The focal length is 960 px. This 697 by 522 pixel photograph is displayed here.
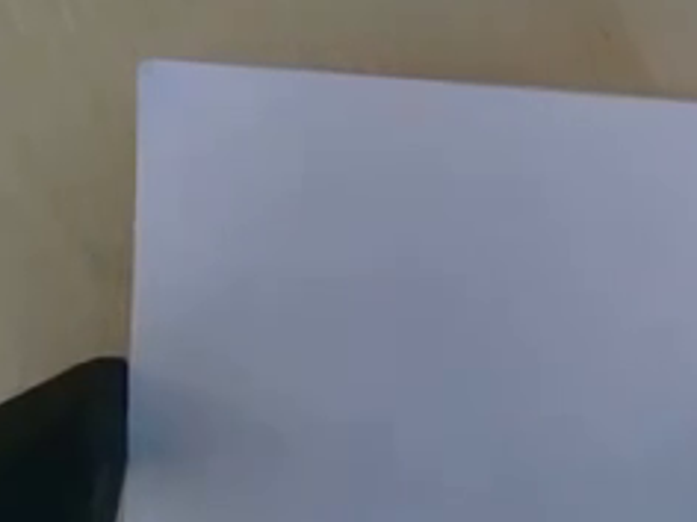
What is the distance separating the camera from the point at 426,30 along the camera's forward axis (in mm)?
108

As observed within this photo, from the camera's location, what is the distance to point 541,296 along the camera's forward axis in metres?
0.103

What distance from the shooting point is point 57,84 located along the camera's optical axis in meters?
0.116

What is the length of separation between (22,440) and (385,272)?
0.041 m

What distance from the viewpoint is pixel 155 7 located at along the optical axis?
113mm

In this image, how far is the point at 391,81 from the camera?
0.099 metres

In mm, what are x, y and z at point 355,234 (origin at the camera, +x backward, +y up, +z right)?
(-104, 3, 1)

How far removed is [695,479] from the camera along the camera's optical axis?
0.105 metres

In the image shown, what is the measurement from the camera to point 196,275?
107 millimetres

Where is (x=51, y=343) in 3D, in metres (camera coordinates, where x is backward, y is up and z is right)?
(-0.121, -0.010, -0.037)

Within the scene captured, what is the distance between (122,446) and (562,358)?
0.048 m

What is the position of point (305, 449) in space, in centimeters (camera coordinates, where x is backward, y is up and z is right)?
(-10.9, -2.1, -0.5)

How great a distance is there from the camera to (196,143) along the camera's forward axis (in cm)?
10.4

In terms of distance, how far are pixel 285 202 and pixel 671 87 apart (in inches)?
1.78

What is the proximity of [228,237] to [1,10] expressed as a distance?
0.041 m

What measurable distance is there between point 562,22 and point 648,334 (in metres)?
0.036

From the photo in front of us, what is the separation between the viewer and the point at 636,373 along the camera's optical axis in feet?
0.339

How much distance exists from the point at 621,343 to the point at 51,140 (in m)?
0.071
